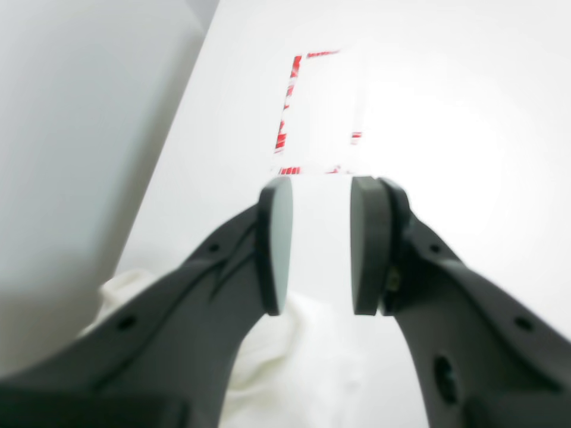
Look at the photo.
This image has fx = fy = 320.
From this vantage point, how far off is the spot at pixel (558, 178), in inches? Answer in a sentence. The camera is 7.7 in from the spot at pixel (558, 178).
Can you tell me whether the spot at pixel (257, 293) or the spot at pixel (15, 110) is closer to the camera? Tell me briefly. The spot at pixel (257, 293), I think.
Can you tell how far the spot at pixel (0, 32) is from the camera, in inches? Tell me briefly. Maybe 17.0 in.
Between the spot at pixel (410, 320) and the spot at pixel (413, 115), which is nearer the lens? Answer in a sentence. The spot at pixel (410, 320) is nearer the lens.
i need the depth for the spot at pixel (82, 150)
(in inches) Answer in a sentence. Its depth is about 19.5 in.
